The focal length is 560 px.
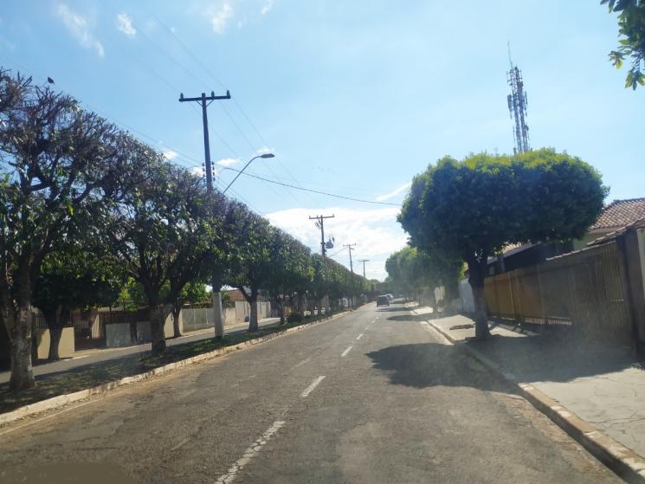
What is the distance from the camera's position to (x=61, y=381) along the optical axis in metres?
13.9

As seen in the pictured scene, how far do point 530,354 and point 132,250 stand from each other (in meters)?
11.6

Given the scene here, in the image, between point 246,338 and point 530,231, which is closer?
point 530,231

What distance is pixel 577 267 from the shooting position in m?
14.6

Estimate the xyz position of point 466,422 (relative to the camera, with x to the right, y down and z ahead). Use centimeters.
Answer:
(183, 230, 709)

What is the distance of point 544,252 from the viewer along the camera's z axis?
88.8 ft

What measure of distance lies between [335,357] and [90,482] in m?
10.3

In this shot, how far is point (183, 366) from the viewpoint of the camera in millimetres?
16570

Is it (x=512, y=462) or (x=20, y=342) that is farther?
(x=20, y=342)

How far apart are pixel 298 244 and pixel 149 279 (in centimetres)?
1953

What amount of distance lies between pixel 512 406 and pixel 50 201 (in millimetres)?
9574

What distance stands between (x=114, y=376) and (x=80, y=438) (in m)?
7.47

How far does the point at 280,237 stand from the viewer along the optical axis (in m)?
33.6

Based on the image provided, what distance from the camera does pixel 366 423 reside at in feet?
23.5

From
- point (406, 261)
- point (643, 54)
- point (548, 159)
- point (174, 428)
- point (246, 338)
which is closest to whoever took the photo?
point (643, 54)

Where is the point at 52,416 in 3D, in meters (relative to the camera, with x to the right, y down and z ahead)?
(-4.64, 2.99, 9.61)

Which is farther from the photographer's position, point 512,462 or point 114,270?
point 114,270

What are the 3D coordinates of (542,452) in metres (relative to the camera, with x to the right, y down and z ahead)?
(2.29, 2.19, 5.79)

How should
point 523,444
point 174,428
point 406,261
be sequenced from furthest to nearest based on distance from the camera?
point 406,261, point 174,428, point 523,444

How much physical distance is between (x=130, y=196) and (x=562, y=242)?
1306cm

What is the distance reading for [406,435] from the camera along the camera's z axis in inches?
257

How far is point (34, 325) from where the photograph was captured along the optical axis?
986 inches

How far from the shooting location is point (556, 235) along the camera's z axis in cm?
1688
